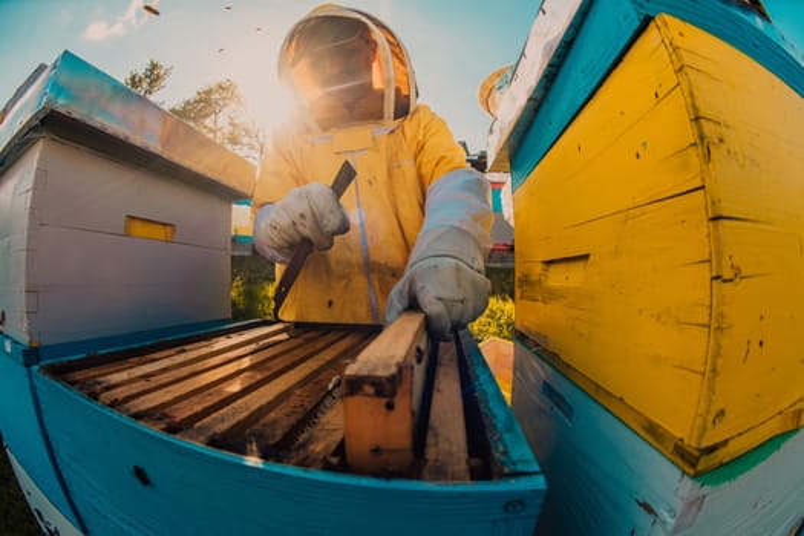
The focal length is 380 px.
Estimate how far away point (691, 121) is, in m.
0.248
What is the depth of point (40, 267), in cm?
53.7
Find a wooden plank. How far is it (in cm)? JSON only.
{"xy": [227, 379], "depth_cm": 45.6}
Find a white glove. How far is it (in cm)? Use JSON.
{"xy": [440, 294], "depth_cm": 45.5}
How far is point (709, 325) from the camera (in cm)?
24.1
